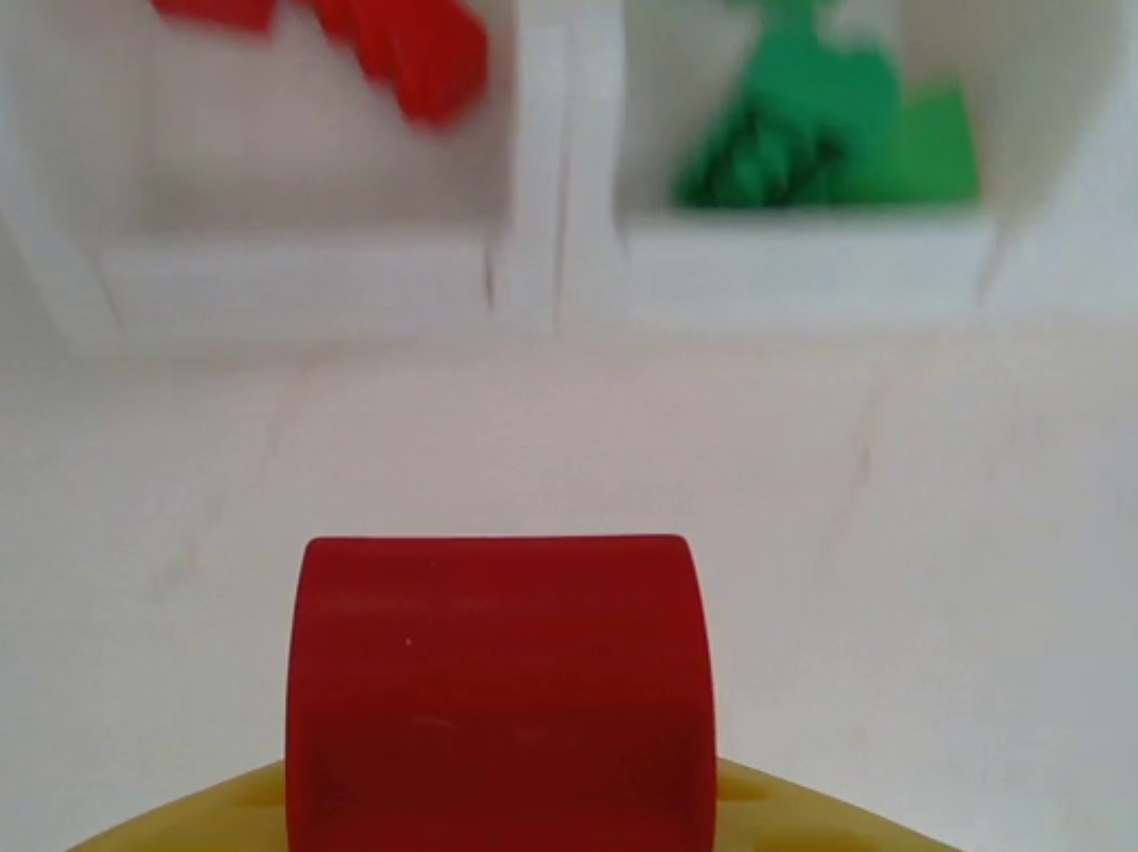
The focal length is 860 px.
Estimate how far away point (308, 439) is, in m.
0.24
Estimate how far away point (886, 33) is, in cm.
24.8
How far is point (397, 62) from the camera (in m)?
0.22
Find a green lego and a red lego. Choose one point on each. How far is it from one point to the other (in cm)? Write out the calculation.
Green lego: pixel (814, 105), depth ≈ 18.4 cm
Red lego: pixel (502, 698), depth ≈ 6.1 cm
Offset in the image plane ≈ 11.9 cm
Depth offset = 18.4 - 6.1 = 12.3 cm
Straight-line distance = sqrt(offset in the image plane^2 + depth offset^2) = sqrt(11.9^2 + 12.3^2) = 17.1 cm
